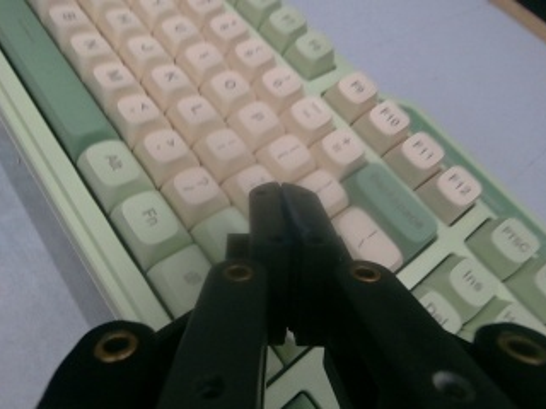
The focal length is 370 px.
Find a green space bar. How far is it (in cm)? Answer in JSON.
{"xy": [75, 118], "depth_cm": 12.8}
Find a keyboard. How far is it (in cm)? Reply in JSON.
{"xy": [174, 103], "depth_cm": 14.1}
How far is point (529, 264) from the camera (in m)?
0.133
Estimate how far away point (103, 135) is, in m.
0.127
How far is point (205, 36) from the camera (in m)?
0.163
